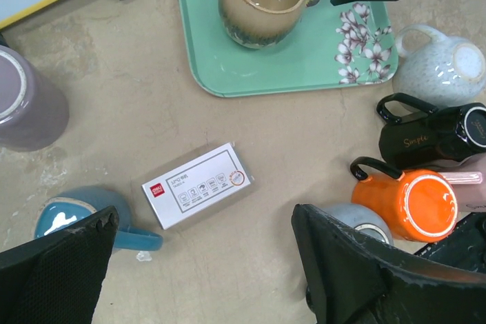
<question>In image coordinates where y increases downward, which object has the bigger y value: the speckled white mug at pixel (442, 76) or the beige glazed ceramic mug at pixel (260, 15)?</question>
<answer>The speckled white mug</answer>
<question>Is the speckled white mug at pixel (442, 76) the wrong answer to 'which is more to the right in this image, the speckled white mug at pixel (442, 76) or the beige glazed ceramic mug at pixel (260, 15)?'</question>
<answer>No</answer>
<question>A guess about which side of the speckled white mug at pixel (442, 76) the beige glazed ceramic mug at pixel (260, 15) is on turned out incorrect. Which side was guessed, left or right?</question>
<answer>Right</answer>
